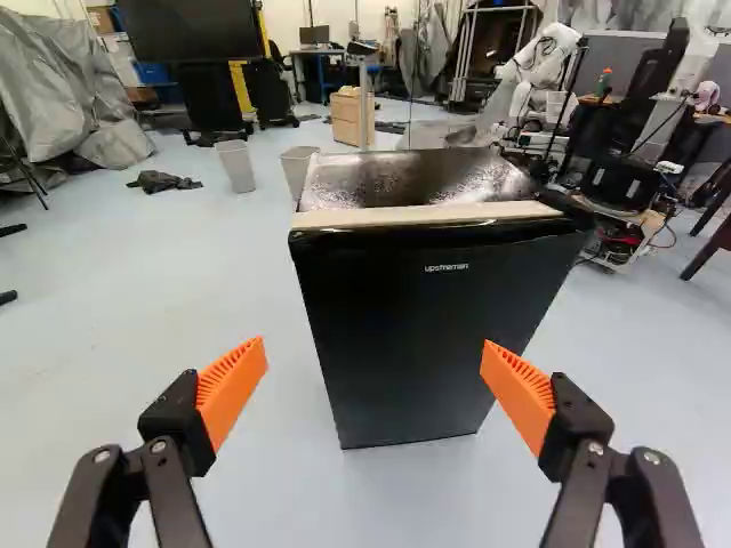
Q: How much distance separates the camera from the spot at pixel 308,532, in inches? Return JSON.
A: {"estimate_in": 29.0}
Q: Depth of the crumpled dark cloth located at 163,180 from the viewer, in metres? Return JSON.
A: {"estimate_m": 2.514}
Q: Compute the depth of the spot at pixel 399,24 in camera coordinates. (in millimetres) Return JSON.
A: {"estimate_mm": 6848}
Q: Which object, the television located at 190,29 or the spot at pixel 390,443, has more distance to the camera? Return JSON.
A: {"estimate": "television located at 190,29"}
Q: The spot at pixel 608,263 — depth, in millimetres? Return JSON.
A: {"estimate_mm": 1519}
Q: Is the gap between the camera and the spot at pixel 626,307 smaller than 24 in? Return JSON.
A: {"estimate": false}
